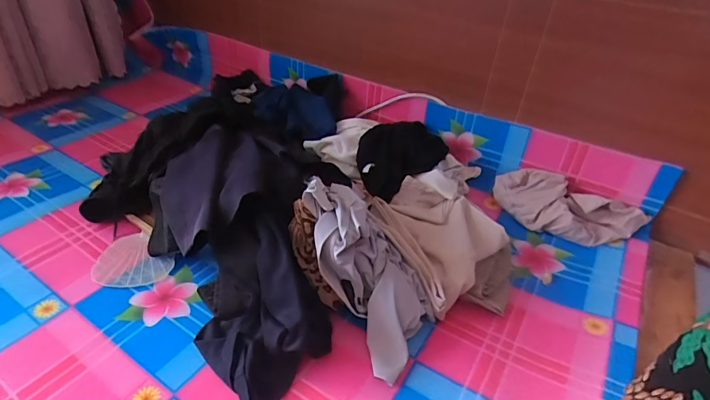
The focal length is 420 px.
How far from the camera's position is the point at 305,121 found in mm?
1106

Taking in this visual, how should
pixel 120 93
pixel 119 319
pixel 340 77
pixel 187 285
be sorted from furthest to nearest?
pixel 120 93, pixel 340 77, pixel 187 285, pixel 119 319

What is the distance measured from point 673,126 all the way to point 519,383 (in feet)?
1.983

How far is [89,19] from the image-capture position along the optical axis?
1363mm

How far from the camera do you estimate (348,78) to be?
3.679 ft

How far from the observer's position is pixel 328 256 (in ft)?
2.061

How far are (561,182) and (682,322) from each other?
12.49 inches

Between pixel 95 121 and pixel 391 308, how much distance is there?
41.49 inches

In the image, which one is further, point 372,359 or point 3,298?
point 3,298

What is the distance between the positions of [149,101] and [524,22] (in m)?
1.201

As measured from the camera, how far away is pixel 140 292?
27.74 inches

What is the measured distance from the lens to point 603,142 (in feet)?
2.815

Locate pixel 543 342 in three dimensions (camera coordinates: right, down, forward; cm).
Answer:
(29.4, 22.3, 66.3)

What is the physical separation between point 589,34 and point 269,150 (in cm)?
65.7

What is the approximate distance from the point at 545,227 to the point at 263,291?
1.883 feet

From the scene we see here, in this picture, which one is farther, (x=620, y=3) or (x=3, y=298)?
(x=620, y=3)

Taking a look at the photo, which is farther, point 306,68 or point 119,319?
point 306,68

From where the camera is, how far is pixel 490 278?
753 millimetres

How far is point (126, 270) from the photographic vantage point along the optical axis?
2.428ft

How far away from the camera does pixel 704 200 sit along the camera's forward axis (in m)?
0.829

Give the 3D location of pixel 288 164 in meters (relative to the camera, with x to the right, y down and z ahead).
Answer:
(-0.116, -0.061, 0.739)

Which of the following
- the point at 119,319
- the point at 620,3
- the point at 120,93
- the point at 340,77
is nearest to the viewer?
the point at 119,319

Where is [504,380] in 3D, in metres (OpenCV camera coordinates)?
(0.217, 0.262, 0.614)
